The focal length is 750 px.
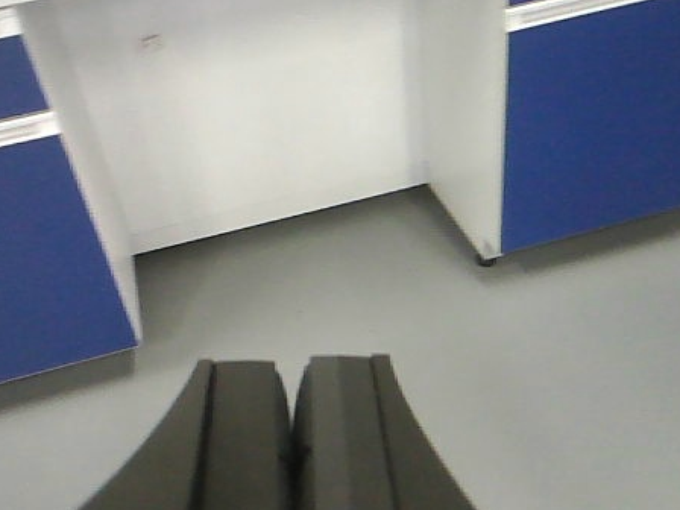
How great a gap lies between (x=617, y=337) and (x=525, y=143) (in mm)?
358

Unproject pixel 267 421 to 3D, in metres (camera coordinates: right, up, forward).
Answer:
(-0.010, -0.022, 0.102)

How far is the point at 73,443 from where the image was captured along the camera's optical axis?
1217 millimetres

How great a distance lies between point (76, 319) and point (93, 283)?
0.255 ft

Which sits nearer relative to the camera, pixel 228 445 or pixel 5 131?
pixel 228 445

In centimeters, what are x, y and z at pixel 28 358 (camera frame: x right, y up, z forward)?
(-51.4, -17.2, 122.1)

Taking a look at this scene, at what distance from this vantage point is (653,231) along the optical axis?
1500 millimetres

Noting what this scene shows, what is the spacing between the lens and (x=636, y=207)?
1.401 meters

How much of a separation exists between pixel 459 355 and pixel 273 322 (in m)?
0.342

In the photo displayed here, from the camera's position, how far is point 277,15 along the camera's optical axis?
4.396 ft

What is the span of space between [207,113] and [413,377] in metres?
0.625

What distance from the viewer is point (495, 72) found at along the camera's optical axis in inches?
46.31

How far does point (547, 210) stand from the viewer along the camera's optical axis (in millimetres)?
1349

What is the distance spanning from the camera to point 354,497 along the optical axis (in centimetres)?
8.5

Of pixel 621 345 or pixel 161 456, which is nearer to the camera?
pixel 161 456

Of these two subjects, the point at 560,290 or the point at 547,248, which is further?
the point at 547,248

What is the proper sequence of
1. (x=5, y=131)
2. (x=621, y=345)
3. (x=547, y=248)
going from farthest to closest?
(x=547, y=248)
(x=621, y=345)
(x=5, y=131)

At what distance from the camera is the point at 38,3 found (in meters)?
1.099

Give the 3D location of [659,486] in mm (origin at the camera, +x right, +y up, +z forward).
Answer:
(433, -314, 1073)

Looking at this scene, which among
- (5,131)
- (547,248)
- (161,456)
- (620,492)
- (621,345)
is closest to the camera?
(161,456)

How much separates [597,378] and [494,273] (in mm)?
296

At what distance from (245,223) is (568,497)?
83.5 cm

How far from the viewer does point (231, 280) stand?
1504mm
